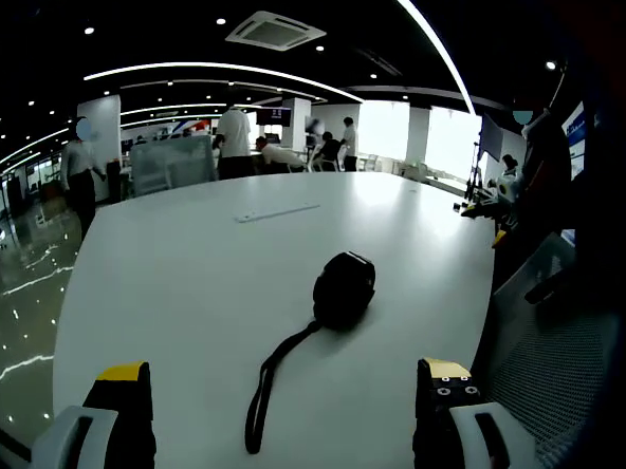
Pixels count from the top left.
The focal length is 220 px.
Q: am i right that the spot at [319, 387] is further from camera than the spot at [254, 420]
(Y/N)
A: Y.
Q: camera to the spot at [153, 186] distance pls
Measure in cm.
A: 90.6cm.
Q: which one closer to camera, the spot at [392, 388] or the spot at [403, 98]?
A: The spot at [392, 388].
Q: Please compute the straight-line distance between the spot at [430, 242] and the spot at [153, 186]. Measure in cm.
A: 120.8cm.
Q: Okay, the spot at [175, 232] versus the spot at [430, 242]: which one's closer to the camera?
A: The spot at [175, 232].
